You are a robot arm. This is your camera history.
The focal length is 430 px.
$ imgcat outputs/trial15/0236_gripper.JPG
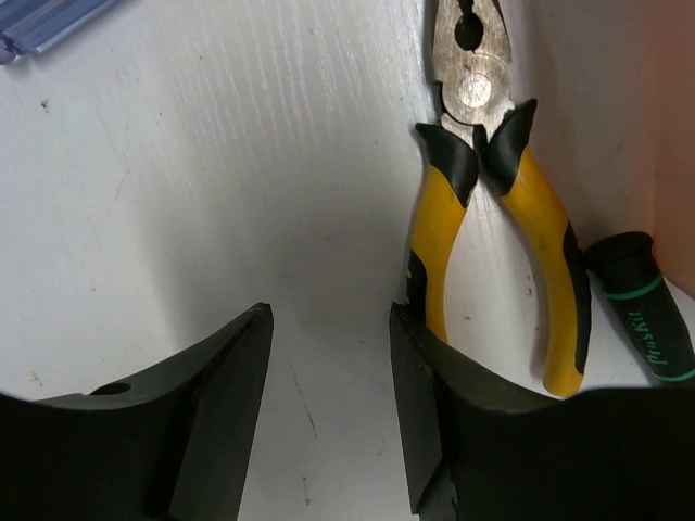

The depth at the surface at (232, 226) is 150 millimeters.
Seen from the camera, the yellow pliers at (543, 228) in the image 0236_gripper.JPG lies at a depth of 128 millimeters.
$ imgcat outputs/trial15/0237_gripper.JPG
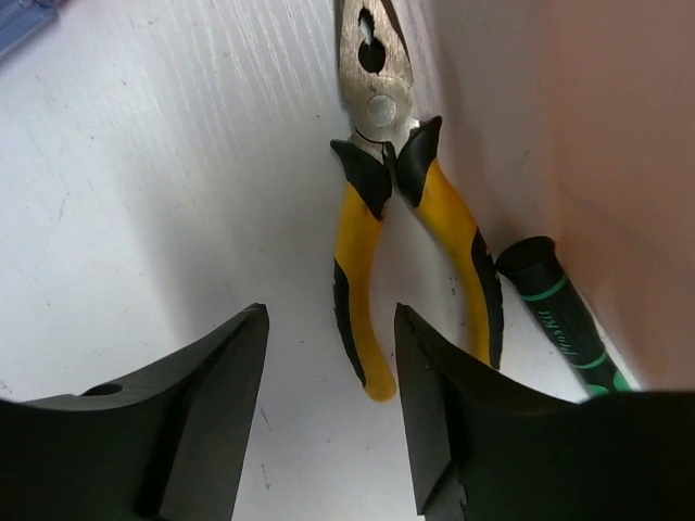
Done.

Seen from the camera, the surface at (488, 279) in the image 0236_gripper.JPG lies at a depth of 145 millimeters.
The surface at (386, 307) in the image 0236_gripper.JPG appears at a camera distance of 152 millimeters.
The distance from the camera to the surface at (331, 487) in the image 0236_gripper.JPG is 180 millimeters.
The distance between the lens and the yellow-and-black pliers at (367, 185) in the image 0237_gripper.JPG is 132 millimeters.
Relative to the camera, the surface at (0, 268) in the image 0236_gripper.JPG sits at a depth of 166 millimeters.
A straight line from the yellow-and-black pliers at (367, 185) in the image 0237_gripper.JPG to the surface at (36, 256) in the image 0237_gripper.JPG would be 134 millimeters long.
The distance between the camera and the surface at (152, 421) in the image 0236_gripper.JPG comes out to 60 millimeters.
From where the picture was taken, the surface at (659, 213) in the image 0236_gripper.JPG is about 132 millimeters away.
